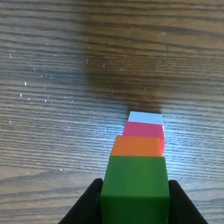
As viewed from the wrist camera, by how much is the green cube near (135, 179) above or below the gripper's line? 1.3cm up
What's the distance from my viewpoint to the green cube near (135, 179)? approximately 8.7cm
